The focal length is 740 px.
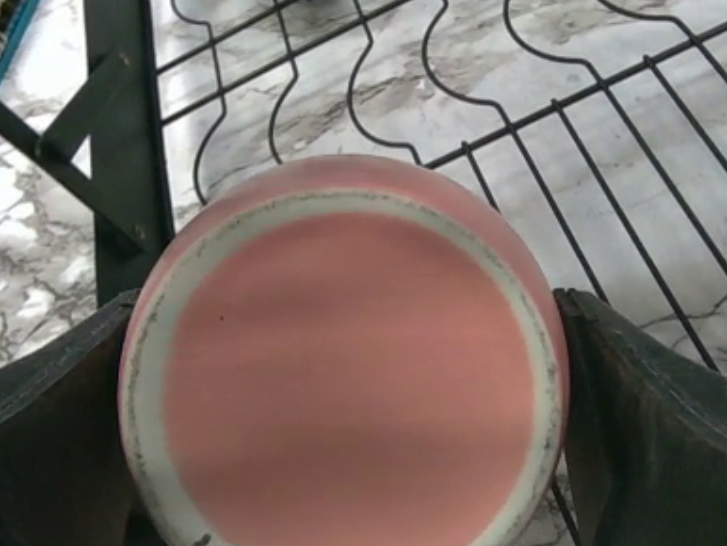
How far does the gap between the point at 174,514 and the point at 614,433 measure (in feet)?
0.225

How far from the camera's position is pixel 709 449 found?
0.081 metres

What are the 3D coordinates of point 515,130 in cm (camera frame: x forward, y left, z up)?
(28.8, -6.0, 5.6)

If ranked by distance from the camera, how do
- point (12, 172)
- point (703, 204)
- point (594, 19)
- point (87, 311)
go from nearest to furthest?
1. point (703, 204)
2. point (594, 19)
3. point (87, 311)
4. point (12, 172)

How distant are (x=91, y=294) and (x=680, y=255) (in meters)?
0.246

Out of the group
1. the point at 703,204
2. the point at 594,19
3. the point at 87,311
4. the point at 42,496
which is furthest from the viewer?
the point at 87,311

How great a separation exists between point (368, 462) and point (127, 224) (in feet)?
0.596

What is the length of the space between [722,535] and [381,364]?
0.047 m

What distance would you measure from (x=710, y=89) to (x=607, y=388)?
190 millimetres

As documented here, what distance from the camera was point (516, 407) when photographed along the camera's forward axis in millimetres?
105

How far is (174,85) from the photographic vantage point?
14.82 inches

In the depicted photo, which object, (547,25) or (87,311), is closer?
(547,25)

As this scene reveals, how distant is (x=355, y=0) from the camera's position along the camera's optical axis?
34.9cm

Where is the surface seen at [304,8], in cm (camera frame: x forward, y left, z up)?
(36.9, 3.0, 13.5)

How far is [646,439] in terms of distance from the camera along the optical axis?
0.341ft

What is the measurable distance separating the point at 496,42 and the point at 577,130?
6.3cm

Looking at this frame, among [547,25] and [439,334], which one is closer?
[439,334]

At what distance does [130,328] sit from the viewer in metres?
0.109

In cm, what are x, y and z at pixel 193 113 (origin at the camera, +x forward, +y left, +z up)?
(36.3, 8.4, 7.9)

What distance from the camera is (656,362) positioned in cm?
10.4

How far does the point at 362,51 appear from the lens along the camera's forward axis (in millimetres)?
341

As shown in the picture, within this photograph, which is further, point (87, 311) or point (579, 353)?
point (87, 311)

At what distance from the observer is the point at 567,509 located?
0.220m
